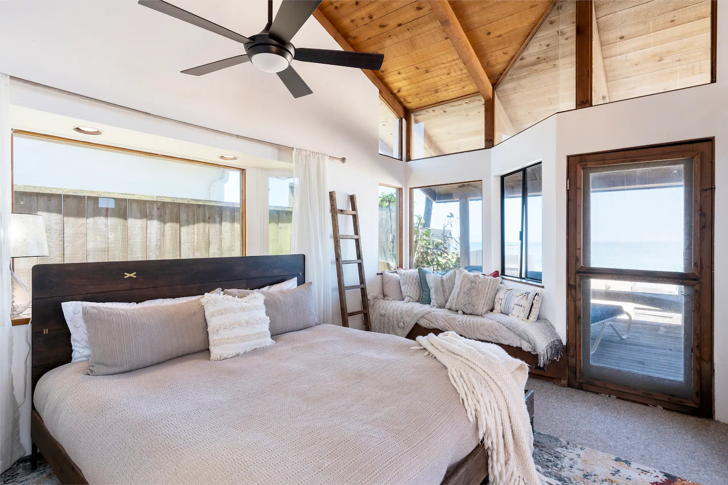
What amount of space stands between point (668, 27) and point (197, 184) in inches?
152

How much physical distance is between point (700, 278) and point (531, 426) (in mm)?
1762

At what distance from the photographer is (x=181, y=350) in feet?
6.85

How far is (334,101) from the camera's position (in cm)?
384

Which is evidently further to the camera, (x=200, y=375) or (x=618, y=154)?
(x=618, y=154)

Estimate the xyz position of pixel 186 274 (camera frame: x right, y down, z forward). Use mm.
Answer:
(-1271, 226, 2557)

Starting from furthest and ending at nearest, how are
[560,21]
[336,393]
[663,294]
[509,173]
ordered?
[509,173] > [560,21] > [663,294] > [336,393]

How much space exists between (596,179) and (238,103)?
3.00 m

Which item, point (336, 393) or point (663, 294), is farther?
point (663, 294)

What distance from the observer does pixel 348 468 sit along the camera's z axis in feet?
3.53

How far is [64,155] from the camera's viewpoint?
7.64ft

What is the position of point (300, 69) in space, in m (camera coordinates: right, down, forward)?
(-0.62, -1.68, 3.47)

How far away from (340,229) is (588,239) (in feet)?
7.66

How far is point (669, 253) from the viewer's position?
267cm

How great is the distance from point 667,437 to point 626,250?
1304 millimetres

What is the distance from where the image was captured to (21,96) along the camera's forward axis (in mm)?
1918

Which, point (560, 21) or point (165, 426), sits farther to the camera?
point (560, 21)

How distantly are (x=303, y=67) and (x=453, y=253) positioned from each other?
277cm

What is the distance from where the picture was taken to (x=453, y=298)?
12.1 ft

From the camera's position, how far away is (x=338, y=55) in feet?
6.40

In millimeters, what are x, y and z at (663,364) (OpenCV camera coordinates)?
(2278, 925, 2719)

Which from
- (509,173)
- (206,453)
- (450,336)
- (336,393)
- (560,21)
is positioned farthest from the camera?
(509,173)

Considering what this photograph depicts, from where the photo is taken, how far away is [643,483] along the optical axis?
6.10 feet
